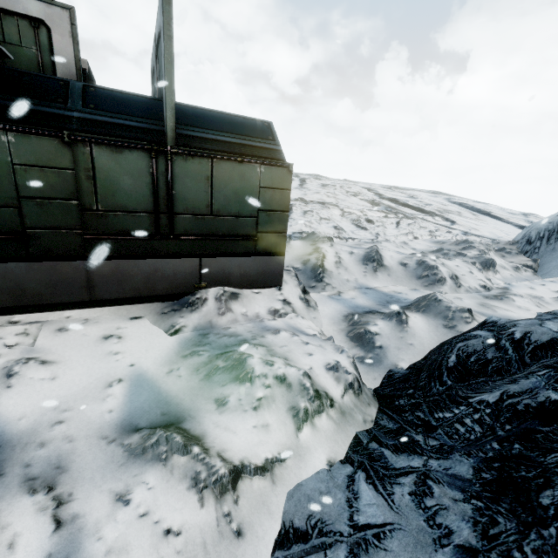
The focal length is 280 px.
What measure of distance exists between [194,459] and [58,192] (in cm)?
412

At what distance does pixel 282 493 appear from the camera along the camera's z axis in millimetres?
2555

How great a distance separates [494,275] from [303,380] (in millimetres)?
10976

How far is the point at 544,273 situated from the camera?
474 inches

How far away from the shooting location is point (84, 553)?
1.87 meters

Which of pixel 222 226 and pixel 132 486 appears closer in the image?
pixel 132 486

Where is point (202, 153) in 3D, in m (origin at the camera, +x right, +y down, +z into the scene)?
(-1.30, -2.14, 4.75)

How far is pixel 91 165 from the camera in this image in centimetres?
414

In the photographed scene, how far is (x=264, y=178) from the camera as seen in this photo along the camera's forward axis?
5344 mm

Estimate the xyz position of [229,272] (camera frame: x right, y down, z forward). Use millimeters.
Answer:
(-992, -132, 5617)

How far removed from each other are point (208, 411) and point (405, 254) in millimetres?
9964

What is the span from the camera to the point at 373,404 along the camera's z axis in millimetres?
3895

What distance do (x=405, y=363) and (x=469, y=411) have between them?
1.62 metres

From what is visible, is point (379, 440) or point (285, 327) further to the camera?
point (285, 327)

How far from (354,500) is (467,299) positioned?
23.2 feet

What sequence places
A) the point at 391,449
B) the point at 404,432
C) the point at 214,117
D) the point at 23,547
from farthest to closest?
the point at 214,117 > the point at 404,432 > the point at 391,449 > the point at 23,547

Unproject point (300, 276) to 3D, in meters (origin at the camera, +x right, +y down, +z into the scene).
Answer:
(0.60, -0.06, 7.79)

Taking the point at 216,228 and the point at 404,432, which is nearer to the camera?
the point at 404,432

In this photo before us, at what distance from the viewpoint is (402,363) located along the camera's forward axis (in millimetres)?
4695

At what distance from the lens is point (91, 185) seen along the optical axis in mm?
4215

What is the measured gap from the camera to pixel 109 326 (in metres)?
4.69

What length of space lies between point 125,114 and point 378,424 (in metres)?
6.13

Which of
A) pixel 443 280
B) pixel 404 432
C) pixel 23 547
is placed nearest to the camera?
pixel 23 547
